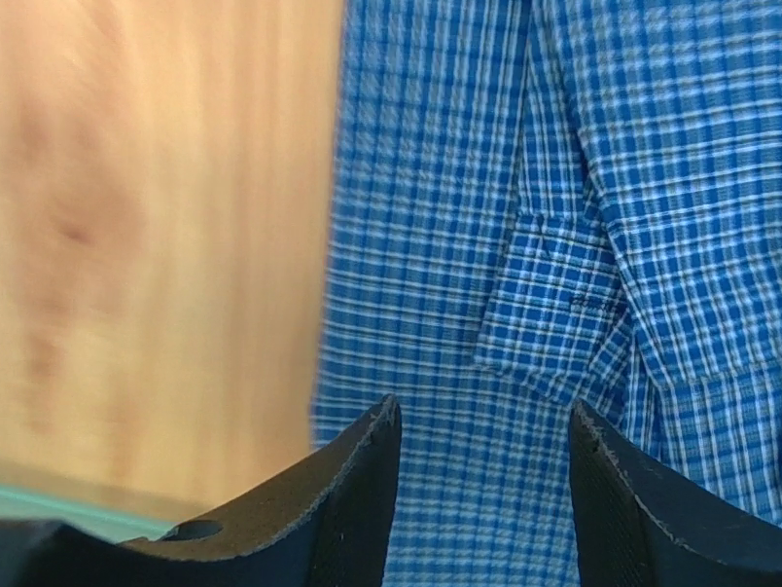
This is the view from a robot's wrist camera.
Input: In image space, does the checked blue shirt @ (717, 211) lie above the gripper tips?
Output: Yes.
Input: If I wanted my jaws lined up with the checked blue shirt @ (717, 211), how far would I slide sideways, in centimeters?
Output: Right 7.2 cm.
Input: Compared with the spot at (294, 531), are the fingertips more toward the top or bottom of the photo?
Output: Top.
